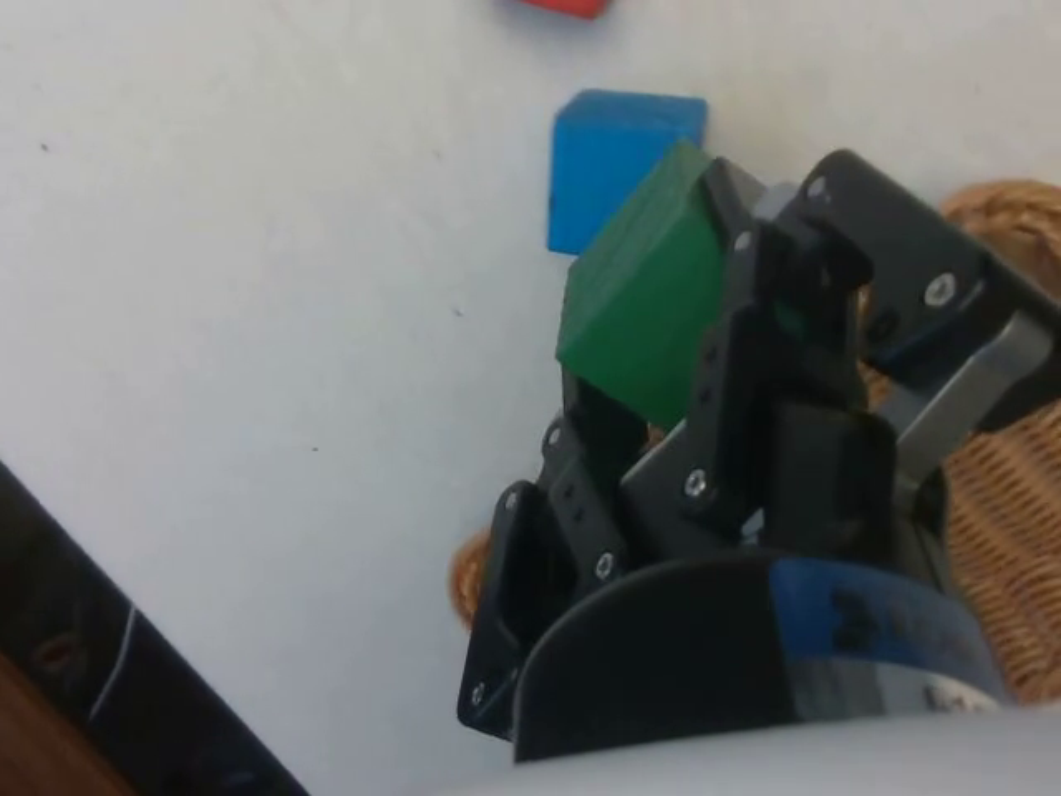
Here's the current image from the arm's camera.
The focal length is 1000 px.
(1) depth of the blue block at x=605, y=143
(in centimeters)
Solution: 34.8 cm
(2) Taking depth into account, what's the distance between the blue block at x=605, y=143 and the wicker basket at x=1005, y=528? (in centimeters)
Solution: 23.3 cm
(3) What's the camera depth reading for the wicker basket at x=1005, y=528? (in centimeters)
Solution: 42.1 cm
